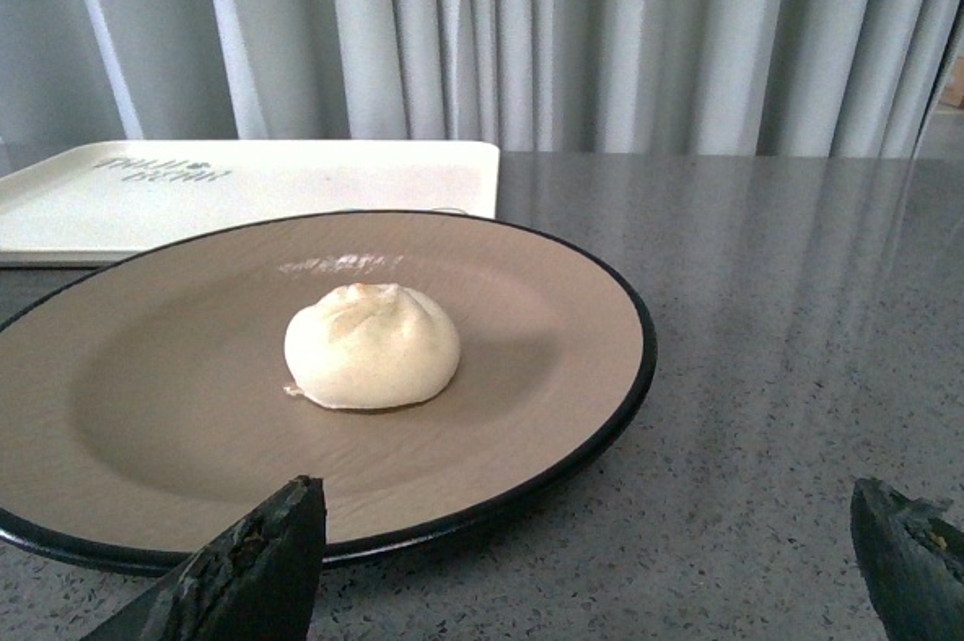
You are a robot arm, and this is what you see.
Give me the side offset to the plate located at <150, 420>, measured from the fingertips. Use a full sentence.
Taken left-right from the claw, the plate located at <150, 420> is located 135mm left.
Tell me the along-axis distance from the gripper's tips to the cream-white bun located at <375, 347>. Use a full sentence.
Measured along the approach axis, the fingertips are short of the cream-white bun located at <375, 347> by 104mm.
Would you say the cream-white bun located at <375, 347> is left or right of the gripper? Use a full sentence.
From the hand's current position, the cream-white bun located at <375, 347> is to the left.
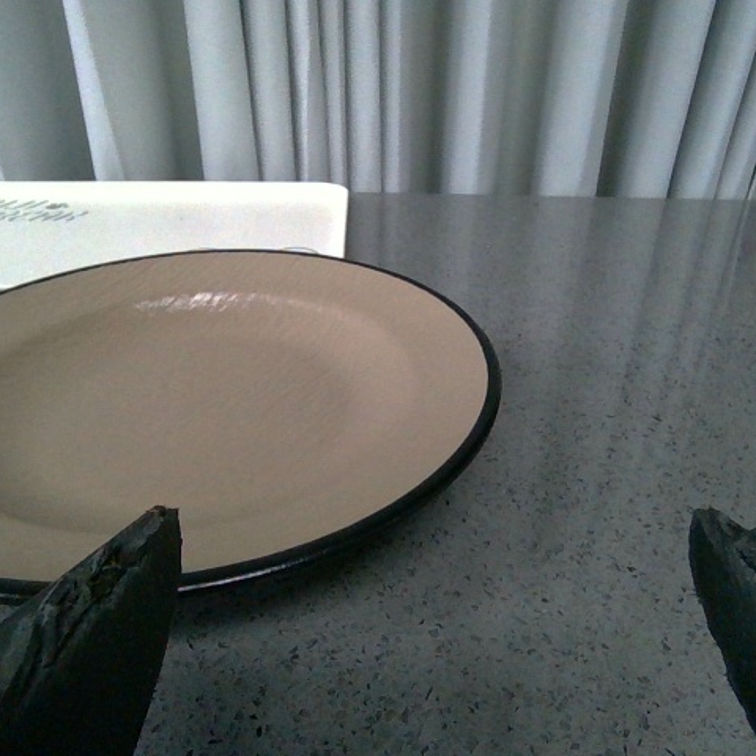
Give me the side offset to the plate located at <284, 397>, measured from the fingertips. Use a full sentence.
Taken left-right from the claw, the plate located at <284, 397> is located 44mm left.
Tell me the along-axis distance from the gripper's tips to the plate located at <284, 397>. Use a full sentence.
Measured along the approach axis, the fingertips are short of the plate located at <284, 397> by 149mm.
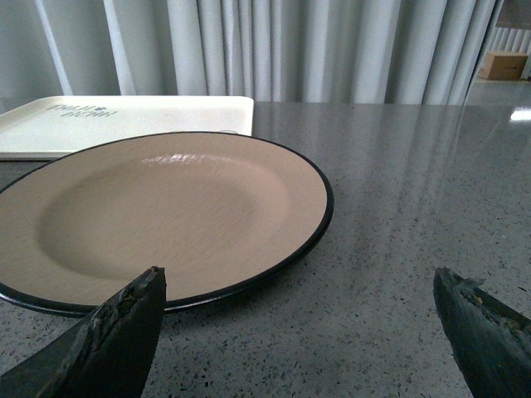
Give me the side offset to the plate located at <220, 209>, measured from the fingertips. Use a full sentence.
Taken left-right from the claw, the plate located at <220, 209> is located 45mm left.
Tell me the along-axis distance from the gripper's tips to the plate located at <220, 209>. Use a full sentence.
Measured along the approach axis, the fingertips are short of the plate located at <220, 209> by 149mm.
